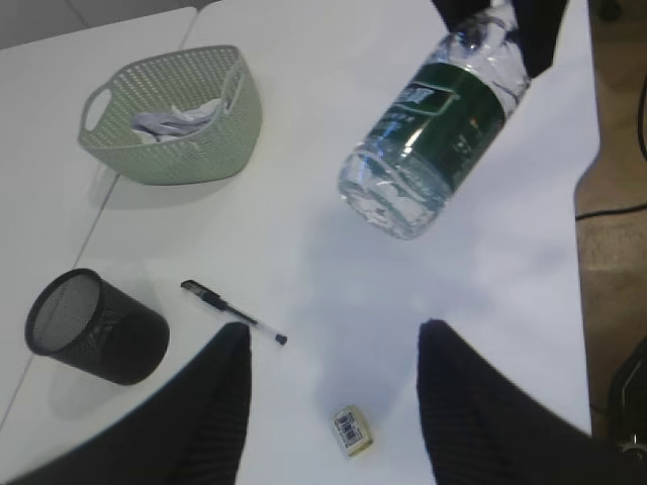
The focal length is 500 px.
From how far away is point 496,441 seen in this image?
0.071 metres

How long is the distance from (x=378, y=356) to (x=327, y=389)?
0.176 feet

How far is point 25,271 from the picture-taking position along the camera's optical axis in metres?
0.660

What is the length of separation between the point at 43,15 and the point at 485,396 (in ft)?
4.773

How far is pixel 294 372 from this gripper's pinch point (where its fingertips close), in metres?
0.349

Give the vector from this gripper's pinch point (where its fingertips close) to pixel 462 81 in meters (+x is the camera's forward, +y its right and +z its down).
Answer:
(0.115, 0.063, -0.100)

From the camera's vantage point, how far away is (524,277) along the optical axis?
42.5 centimetres

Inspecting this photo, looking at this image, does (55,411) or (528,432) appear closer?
(528,432)

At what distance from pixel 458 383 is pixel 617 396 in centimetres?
105.6

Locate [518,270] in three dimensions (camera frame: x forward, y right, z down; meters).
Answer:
(0.429, 0.166, 0.038)

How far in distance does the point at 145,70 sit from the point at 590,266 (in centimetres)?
96.7

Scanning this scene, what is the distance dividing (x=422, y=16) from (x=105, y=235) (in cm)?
49.7

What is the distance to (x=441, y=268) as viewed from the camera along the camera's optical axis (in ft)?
1.490

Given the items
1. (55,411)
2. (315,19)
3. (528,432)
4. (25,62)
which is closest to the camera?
(528,432)

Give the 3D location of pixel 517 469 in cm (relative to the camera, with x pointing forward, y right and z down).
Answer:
(6.4, 2.4, 3.1)

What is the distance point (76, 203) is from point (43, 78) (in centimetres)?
38.2

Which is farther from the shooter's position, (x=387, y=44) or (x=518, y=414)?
(x=387, y=44)

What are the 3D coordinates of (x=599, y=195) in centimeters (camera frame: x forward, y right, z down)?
(120.5, 66.2, -7.3)

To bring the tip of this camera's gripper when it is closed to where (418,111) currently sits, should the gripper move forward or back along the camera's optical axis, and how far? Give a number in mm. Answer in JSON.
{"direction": "forward", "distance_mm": 113}

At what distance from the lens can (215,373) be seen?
0.092m

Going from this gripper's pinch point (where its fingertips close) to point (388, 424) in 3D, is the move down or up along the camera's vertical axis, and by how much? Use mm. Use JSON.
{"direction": "down", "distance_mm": 128}

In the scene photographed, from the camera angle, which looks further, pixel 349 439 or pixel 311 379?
pixel 311 379

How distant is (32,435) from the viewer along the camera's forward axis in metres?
0.520

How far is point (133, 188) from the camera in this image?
0.675 metres

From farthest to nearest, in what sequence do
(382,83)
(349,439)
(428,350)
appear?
(382,83) → (349,439) → (428,350)

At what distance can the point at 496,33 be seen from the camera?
246 millimetres

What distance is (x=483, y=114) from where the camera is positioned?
0.236 m
